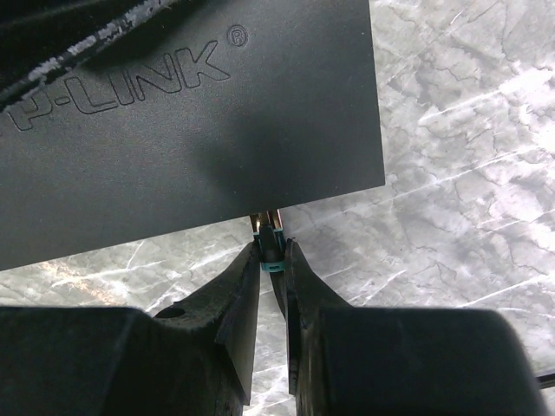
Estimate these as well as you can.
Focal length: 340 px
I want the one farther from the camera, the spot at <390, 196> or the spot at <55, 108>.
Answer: the spot at <390, 196>
